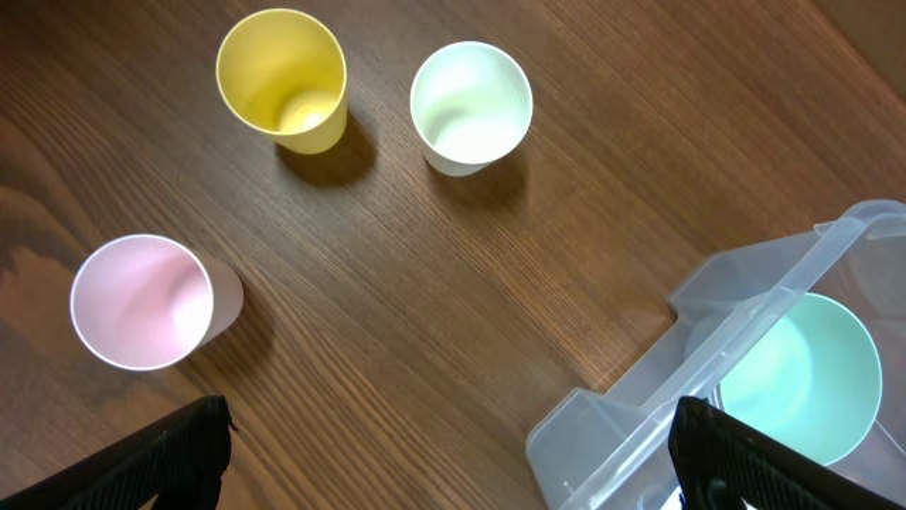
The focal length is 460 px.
Operator: Would a small move of the gripper to the camera's right take it farther from the yellow cup @ 281,63?
[a] no
[b] yes
Robot: [b] yes
Operator: In the picture, is moving to the yellow cup @ 281,63 from the centre a move towards or away from the right edge?
[a] away from
[b] towards
Robot: [a] away from
